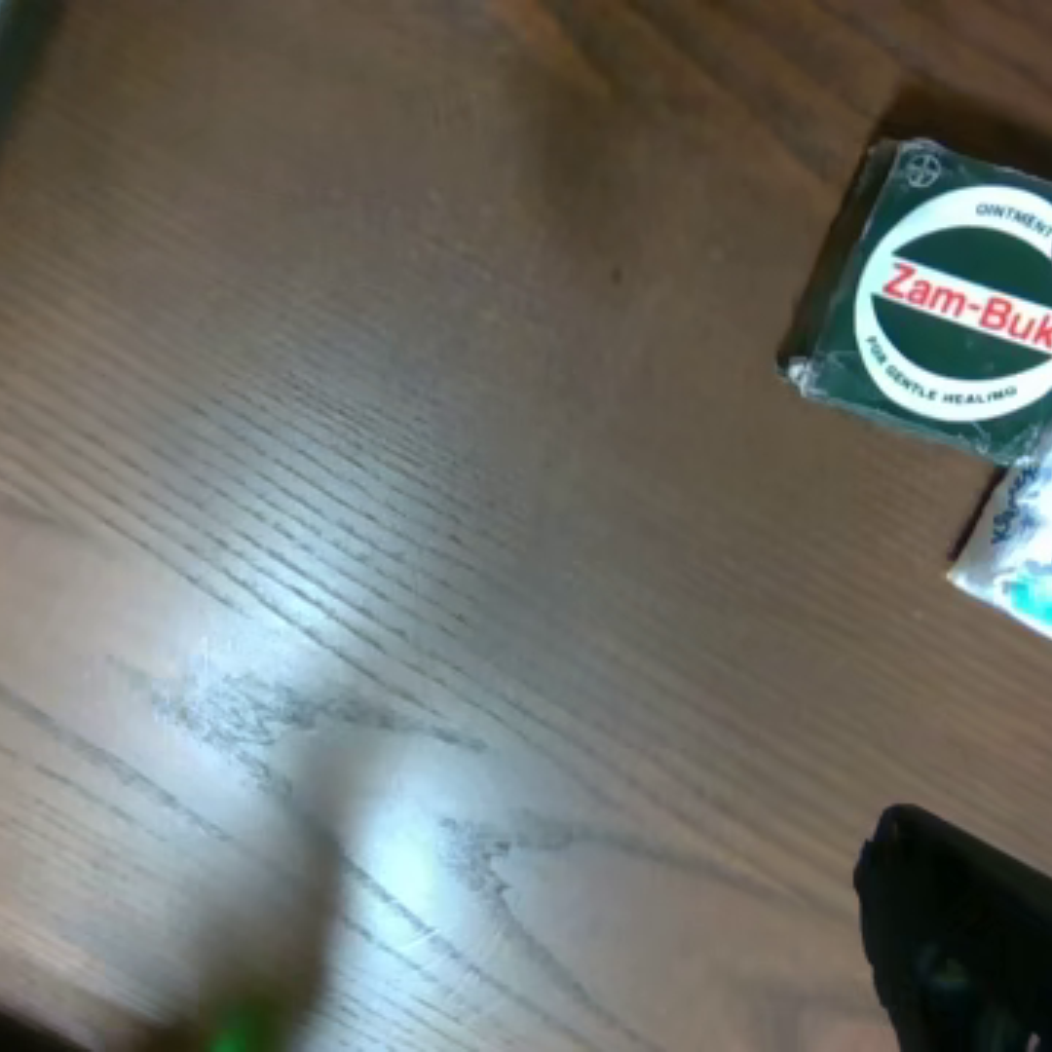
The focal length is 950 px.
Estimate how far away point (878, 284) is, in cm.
23.0
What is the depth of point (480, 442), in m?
0.278
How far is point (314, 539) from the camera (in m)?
0.293
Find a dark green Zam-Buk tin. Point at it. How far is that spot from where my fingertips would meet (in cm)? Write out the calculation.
Where the fingertips would meet: at (382, 864), depth ≈ 9.5 cm
Dark green Zam-Buk tin: at (954, 319), depth ≈ 22.9 cm
Ahead = object depth - fingertip depth = 22.9 - 9.5 = 13.4 cm
Right of the fingertips ≈ 13.8 cm
Down from the fingertips ≈ -8.4 cm
Total distance = sqrt(ahead^2 + right^2 + down^2) = sqrt(13.4^2 + 13.8^2 + (-8.4)^2) = 21.0 cm
